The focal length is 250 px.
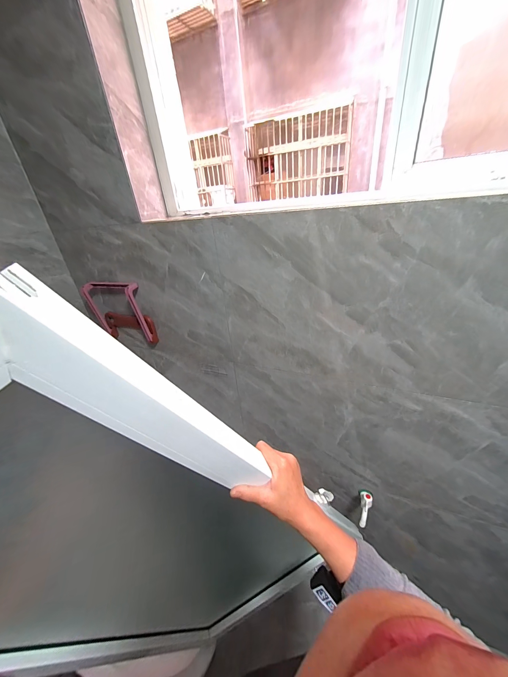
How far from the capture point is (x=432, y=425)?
0.627 m

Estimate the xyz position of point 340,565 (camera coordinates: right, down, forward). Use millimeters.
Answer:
(118, 310, 343)

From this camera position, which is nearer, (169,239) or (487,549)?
(169,239)

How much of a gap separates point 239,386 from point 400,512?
678 millimetres

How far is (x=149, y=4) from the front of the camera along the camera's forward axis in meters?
0.591

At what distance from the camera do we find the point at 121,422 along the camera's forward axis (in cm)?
23.0

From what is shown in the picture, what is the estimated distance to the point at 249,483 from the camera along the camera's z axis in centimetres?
35.6

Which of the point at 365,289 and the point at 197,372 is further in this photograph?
the point at 197,372

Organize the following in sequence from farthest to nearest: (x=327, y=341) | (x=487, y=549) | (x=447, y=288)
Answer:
(x=487, y=549), (x=327, y=341), (x=447, y=288)

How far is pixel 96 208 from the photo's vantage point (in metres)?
0.703

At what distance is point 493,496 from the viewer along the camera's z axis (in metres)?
0.655

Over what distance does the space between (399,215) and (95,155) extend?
0.712m

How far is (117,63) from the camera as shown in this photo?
1.842 ft

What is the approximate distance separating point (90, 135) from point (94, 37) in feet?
0.553

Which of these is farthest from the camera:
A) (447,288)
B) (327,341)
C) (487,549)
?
(487,549)

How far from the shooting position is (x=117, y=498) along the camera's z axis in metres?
0.735

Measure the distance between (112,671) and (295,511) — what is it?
0.875 metres

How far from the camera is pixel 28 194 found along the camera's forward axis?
29.83 inches

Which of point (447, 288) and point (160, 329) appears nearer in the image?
point (447, 288)

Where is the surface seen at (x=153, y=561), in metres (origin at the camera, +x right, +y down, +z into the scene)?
(-0.327, 0.723, 0.815)

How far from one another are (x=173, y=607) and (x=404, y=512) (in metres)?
0.810

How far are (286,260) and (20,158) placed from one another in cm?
84.2

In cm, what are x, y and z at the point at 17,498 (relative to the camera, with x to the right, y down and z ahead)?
(-43.1, 29.1, 45.9)
